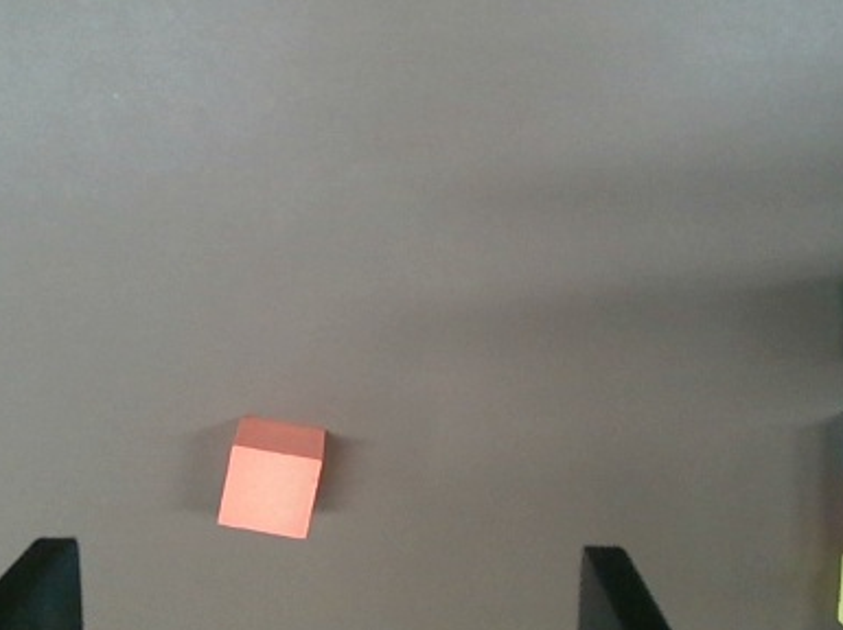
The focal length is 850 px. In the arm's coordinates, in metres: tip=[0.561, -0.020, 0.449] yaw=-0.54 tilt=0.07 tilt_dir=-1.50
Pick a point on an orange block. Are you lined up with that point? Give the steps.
Orange block: pixel (274, 462)
Going straight down, the gripper lands at: (345, 264)
Error right in the image ≈ -0.052 m
Error up in the image ≈ -0.128 m
Image right, in the arm's axes = (cos(yaw), sin(yaw)) = (cos(-0.54), sin(-0.54)) = (0.858, -0.514)
Image up, in the arm's axes = (-sin(yaw), cos(yaw)) = (0.514, 0.858)
Move = error right × image right + error up × image up = -0.052 × (0.858, -0.514) + (-0.128) × (0.514, 0.858) = (-0.110, -0.083) m
Target = tip + move = (0.561, -0.020) + (-0.110, -0.083) = (0.451, -0.103) m
Length of the move = √((-0.110)² + (-0.083)²) = 0.138 m
Lined up (within 0.02 m)? 0.138 ≥ 0.02, so no
